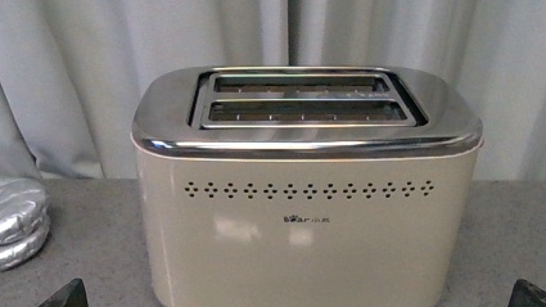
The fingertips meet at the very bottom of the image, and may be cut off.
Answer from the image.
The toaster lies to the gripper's right.
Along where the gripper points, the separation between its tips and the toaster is 21.6 cm.
